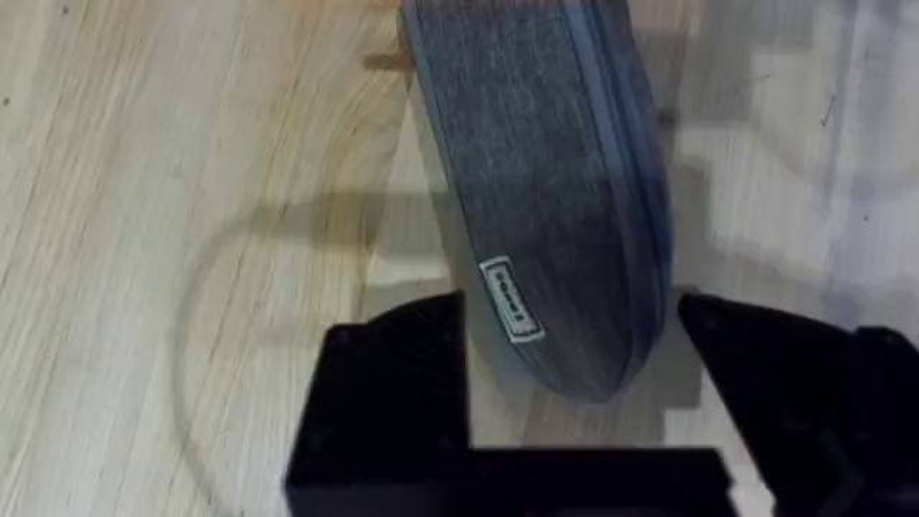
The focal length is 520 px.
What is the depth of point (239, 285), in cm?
25.7
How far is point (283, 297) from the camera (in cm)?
25.8
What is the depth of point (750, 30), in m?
0.28
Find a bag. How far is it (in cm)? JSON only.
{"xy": [539, 187], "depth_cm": 19.8}
